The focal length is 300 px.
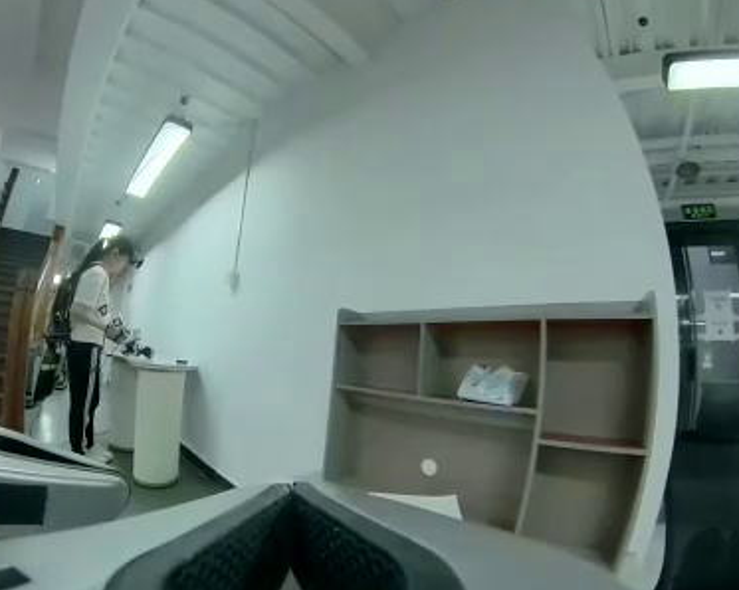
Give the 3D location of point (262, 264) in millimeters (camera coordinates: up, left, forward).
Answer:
(184, 591, 1611)

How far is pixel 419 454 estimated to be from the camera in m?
0.88

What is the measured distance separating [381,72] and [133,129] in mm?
2032

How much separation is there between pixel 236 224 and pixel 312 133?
2.558 feet

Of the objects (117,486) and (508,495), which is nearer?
(117,486)

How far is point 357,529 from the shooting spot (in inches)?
2.64

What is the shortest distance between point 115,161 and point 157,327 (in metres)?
1.74

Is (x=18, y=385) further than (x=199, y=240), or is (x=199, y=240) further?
(x=199, y=240)

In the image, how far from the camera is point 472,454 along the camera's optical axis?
798 mm

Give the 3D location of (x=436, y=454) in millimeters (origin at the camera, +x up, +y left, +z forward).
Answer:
(-476, -225, 853)

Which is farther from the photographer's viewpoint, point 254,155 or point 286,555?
point 254,155

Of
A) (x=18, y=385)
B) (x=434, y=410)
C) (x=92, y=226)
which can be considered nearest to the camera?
(x=434, y=410)

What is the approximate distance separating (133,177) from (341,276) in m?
2.10

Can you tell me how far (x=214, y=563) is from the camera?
0.163ft

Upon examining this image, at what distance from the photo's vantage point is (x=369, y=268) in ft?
3.86

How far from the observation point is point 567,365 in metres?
0.73

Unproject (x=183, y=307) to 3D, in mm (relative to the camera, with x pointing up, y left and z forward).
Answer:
(-73, 1534, 2169)

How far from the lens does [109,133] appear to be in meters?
1.82

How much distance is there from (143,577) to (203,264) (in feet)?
7.95

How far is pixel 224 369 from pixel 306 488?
5.892ft

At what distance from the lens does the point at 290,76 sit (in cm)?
174.2

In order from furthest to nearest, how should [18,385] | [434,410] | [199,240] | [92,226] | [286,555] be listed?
[92,226], [199,240], [18,385], [434,410], [286,555]

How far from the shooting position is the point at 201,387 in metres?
1.76
